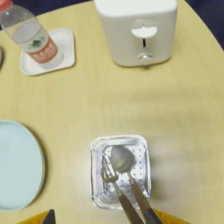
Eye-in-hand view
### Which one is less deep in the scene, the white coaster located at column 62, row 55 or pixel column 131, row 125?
pixel column 131, row 125

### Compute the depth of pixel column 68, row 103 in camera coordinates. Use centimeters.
37.4

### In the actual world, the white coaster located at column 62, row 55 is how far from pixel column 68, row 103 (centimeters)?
14.2

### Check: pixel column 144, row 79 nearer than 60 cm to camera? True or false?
true

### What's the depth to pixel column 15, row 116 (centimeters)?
38.3

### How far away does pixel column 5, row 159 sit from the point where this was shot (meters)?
0.340

